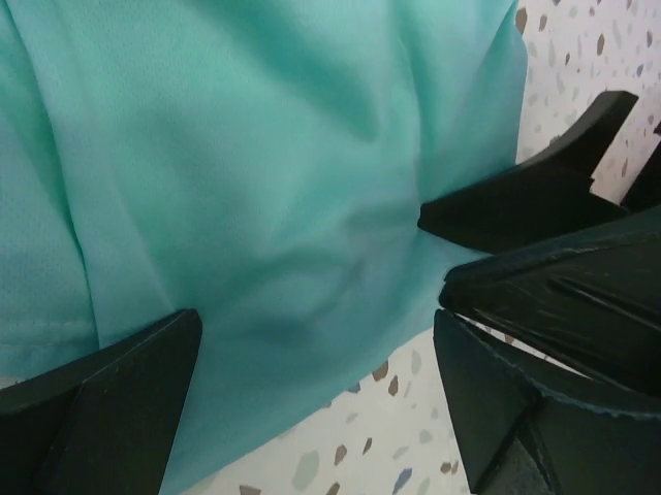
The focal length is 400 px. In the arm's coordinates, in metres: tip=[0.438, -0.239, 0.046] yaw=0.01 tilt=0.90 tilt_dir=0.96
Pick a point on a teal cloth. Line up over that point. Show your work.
Teal cloth: at (228, 159)
Where the gripper would land: (281, 302)
Gap right in the image ~ -0.024 m
Gap up in the image ~ 0.056 m
Image right, in the arm's axes = (cos(yaw), sin(yaw)) = (cos(0.01), sin(0.01)) = (1.000, 0.010)
Image up, in the arm's axes = (-sin(yaw), cos(yaw)) = (-0.010, 1.000)
Move = gap right * image right + gap up * image up = -0.024 * (1.000, 0.010) + 0.056 * (-0.010, 1.000) = (-0.025, 0.056) m
New position = tip + move = (0.438, -0.239) + (-0.025, 0.056) = (0.413, -0.183) m
Distance to move = sqrt((-0.025)**2 + 0.056**2) = 0.061 m
Lined up to begin with (within 0.02 m)? 0.061 >= 0.02, so no
